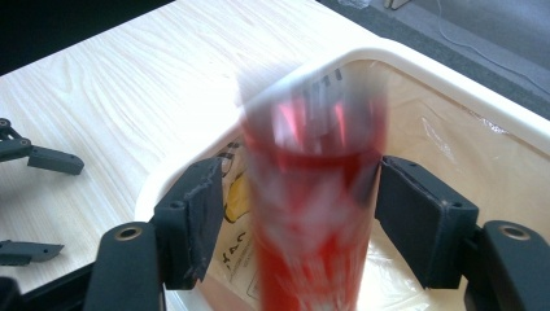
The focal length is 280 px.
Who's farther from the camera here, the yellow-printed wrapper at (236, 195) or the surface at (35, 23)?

surface at (35, 23)

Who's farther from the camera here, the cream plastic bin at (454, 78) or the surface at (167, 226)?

cream plastic bin at (454, 78)

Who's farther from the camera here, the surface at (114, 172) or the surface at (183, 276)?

surface at (114, 172)

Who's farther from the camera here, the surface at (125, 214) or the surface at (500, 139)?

surface at (125, 214)

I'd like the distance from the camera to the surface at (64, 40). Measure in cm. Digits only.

63.6

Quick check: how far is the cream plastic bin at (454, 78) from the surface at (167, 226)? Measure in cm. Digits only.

14.5

